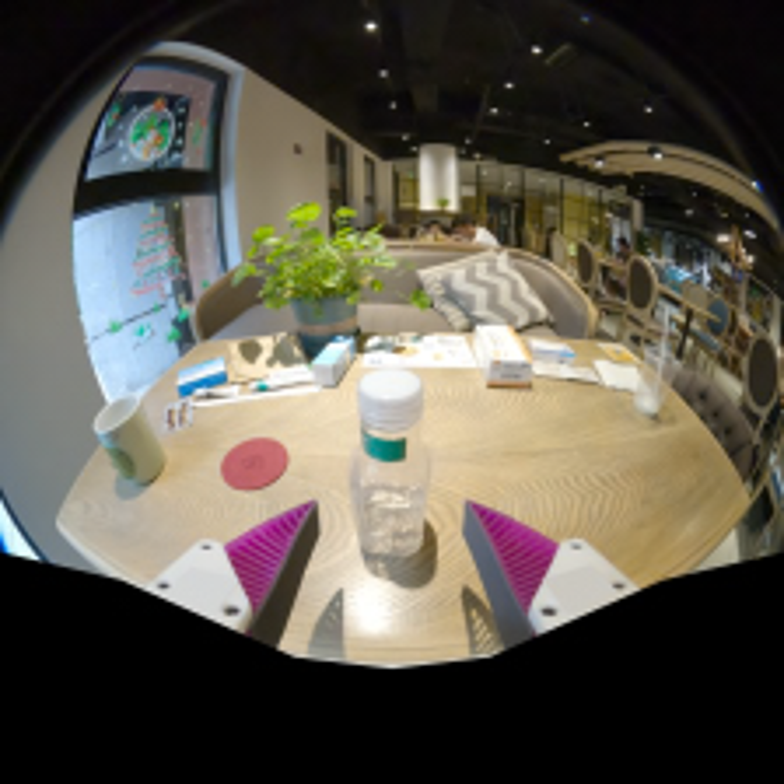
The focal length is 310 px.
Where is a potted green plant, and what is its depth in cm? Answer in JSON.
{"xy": [323, 278], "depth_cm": 49.0}
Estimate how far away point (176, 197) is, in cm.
100.4
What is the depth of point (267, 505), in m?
0.288
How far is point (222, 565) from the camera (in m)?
0.082
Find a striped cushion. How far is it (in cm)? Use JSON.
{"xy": [491, 292], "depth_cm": 123.2}
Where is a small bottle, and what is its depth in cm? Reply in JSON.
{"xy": [390, 470], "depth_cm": 19.7}
